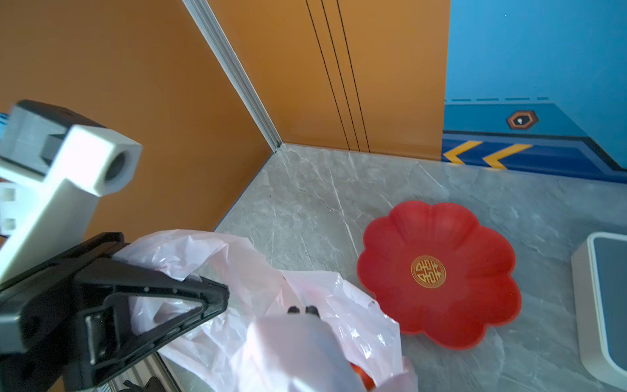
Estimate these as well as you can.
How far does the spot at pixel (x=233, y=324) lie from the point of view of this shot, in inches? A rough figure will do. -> 6 inches
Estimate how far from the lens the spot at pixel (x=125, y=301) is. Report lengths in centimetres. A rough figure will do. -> 13 centimetres
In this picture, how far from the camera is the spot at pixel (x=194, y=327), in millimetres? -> 148 millimetres
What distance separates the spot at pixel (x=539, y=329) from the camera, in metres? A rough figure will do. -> 0.36 metres
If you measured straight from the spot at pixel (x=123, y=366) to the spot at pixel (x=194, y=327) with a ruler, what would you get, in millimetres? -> 40 millimetres
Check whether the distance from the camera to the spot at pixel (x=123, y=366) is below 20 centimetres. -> Yes
